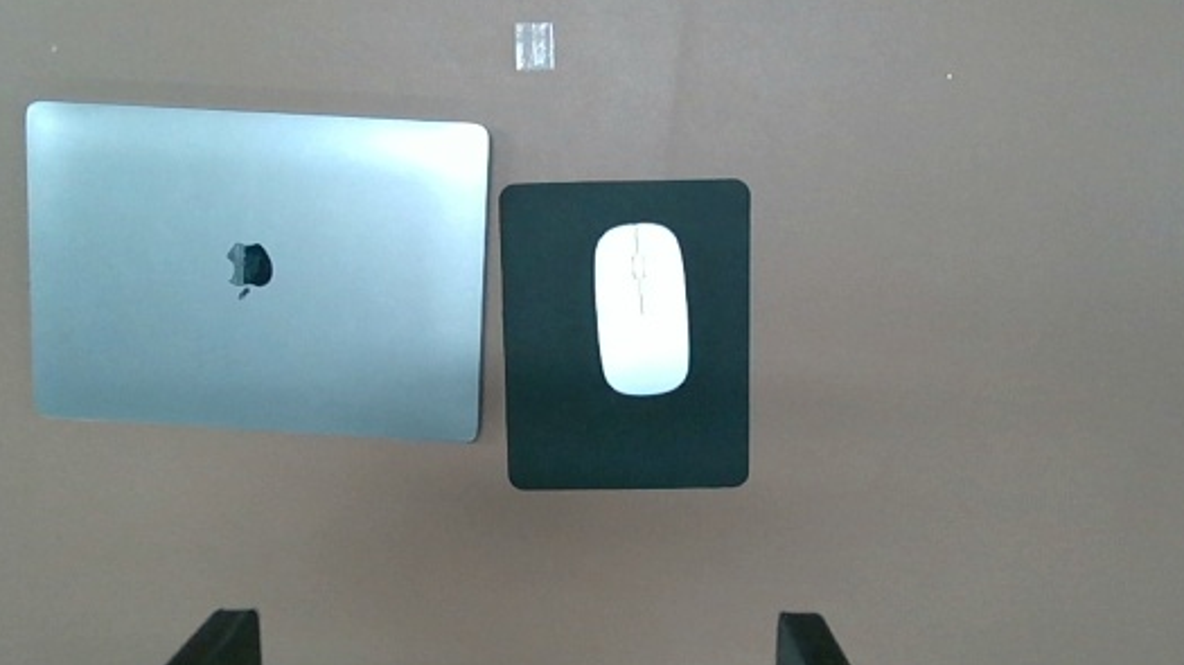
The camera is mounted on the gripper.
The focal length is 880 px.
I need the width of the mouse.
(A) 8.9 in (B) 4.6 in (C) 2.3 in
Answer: C
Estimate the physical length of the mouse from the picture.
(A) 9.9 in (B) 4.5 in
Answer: B
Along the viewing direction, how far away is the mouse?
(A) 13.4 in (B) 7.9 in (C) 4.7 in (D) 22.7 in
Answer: D
